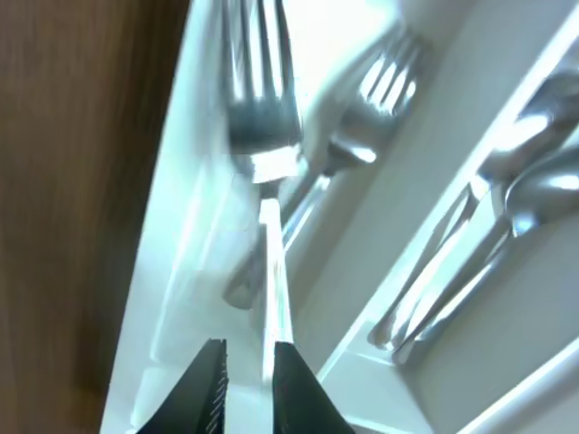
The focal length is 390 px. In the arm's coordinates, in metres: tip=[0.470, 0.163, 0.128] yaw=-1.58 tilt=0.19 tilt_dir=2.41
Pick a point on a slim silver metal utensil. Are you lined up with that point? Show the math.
Slim silver metal utensil: pixel (551, 116)
Going straight down, the gripper lands at: (278, 147)
Gap right in the image ≈ 0.116 m
Gap up in the image ≈ 0.027 m
Image right, in the arm's axes = (cos(yaw), sin(yaw)) = (cos(-1.58), sin(-1.58)) = (-0.009, -1.000)
Image up, in the arm's axes = (-sin(yaw), cos(yaw)) = (1.000, -0.009)
Move = gap right * image right + gap up * image up = 0.116 * (-0.009, -1.000) + 0.027 * (1.000, -0.009) = (0.026, -0.116) m
New position = tip + move = (0.470, 0.163) + (0.026, -0.116) = (0.496, 0.047) m
Length of the move = sqrt(0.026^2 + (-0.116)^2) = 0.119 m
Lined up (within 0.02 m)? 0.119 >= 0.02, so no
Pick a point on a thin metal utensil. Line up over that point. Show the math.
Thin metal utensil: pixel (376, 110)
Going straight down, the gripper lands at: (278, 147)
Gap right in the image ≈ 0.045 m
Gap up in the image ≈ 0.023 m
Image right, in the arm's axes = (cos(yaw), sin(yaw)) = (cos(-1.58), sin(-1.58)) = (-0.009, -1.000)
Image up, in the arm's axes = (-sin(yaw), cos(yaw)) = (1.000, -0.009)
Move = gap right * image right + gap up * image up = 0.045 * (-0.009, -1.000) + 0.023 * (1.000, -0.009) = (0.023, -0.045) m
New position = tip + move = (0.470, 0.163) + (0.023, -0.045) = (0.493, 0.118) m
Length of the move = sqrt(0.023^2 + (-0.045)^2) = 0.051 m
Lined up before moving (within 0.02 m)? 0.051 >= 0.02, so no
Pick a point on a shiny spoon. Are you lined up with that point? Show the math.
Shiny spoon: pixel (578, 175)
Going straight down, the gripper lands at: (278, 147)
Gap right in the image ≈ 0.144 m
Gap up in the image ≈ -0.004 m
Image right, in the arm's axes = (cos(yaw), sin(yaw)) = (cos(-1.58), sin(-1.58)) = (-0.009, -1.000)
Image up, in the arm's axes = (-sin(yaw), cos(yaw)) = (1.000, -0.009)
Move = gap right * image right + gap up * image up = 0.144 * (-0.009, -1.000) + (-0.004) * (1.000, -0.009) = (-0.005, -0.144) m
New position = tip + move = (0.470, 0.163) + (-0.005, -0.144) = (0.465, 0.019) m
Length of the move = sqrt((-0.005)^2 + (-0.144)^2) = 0.144 m
Lined up (within 0.02 m)? 0.144 >= 0.02, so no
